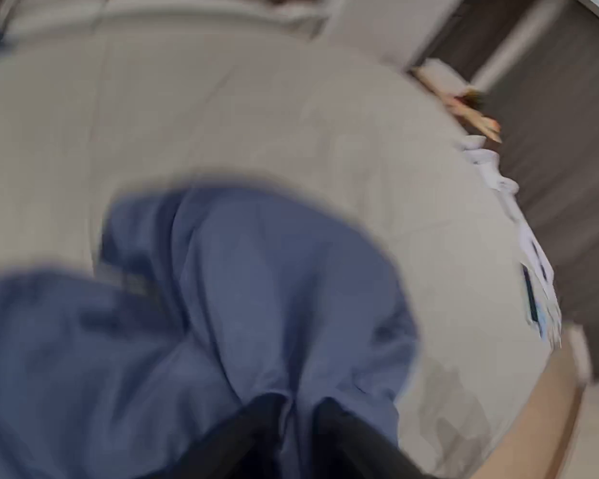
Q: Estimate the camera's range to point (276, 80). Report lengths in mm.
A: 420
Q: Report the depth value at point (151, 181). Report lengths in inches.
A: 8.9
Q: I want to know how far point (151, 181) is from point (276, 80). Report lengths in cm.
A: 30.6
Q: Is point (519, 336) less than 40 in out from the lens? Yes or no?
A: yes
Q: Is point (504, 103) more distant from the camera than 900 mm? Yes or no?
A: yes
